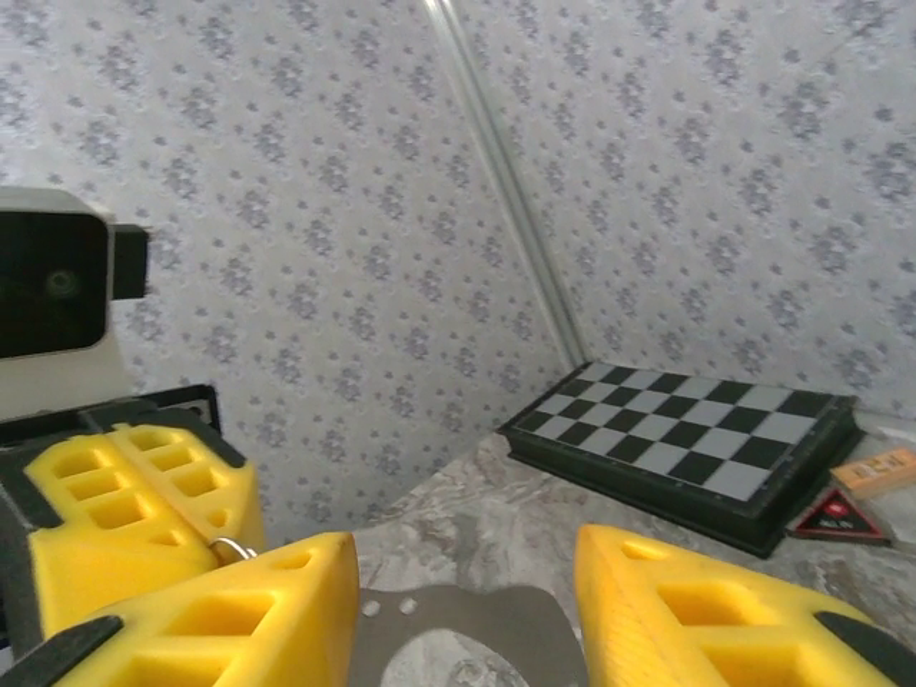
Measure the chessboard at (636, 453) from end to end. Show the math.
True size ≈ 35.1 cm
Edges: (505, 435), (825, 479)
Size in pixels = √((825 - 505)² + (479 - 435)²) = 323 px
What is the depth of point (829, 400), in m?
0.519
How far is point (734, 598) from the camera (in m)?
0.070
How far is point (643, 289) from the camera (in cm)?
75.6
